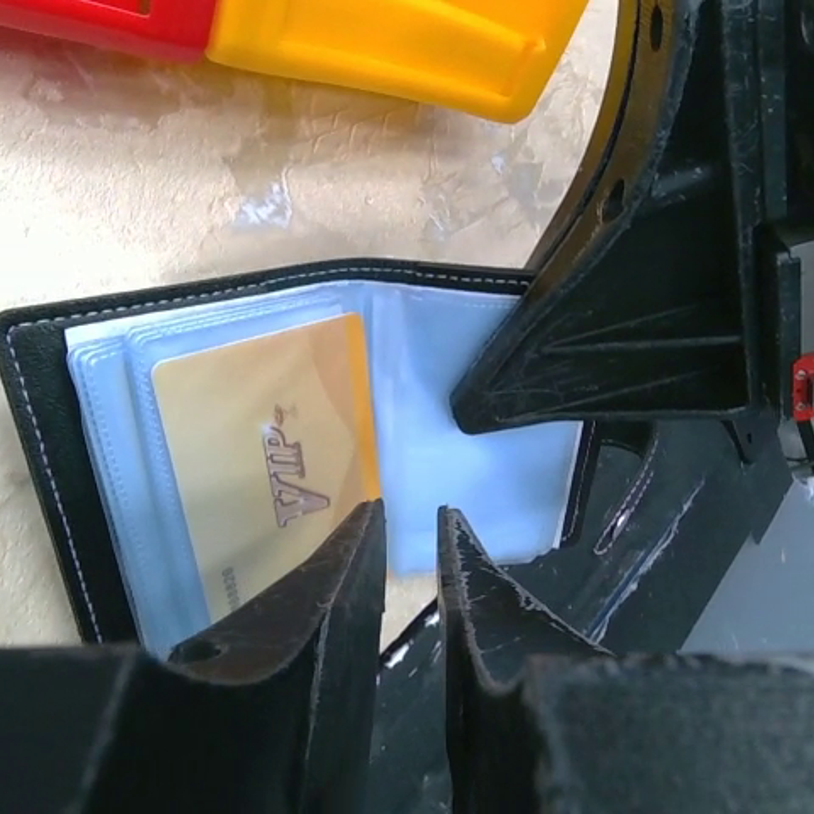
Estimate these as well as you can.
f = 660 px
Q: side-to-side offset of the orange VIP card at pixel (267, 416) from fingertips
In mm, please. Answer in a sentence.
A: I need to move sideways to line up with the orange VIP card at pixel (267, 416), and the move is 35 millimetres left.
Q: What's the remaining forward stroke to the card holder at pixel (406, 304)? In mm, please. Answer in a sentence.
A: The axial distance from the jaws to the card holder at pixel (406, 304) is 57 millimetres.
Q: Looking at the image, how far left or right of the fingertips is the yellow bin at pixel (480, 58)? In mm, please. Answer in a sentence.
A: Laterally, the yellow bin lies away from the gripper tips by 21 millimetres right.
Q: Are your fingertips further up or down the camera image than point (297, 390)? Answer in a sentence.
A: The fingertips are further down in the camera image.
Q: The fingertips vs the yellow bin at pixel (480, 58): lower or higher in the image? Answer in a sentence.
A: In the image, the fingertips appear lower than the yellow bin at pixel (480, 58).
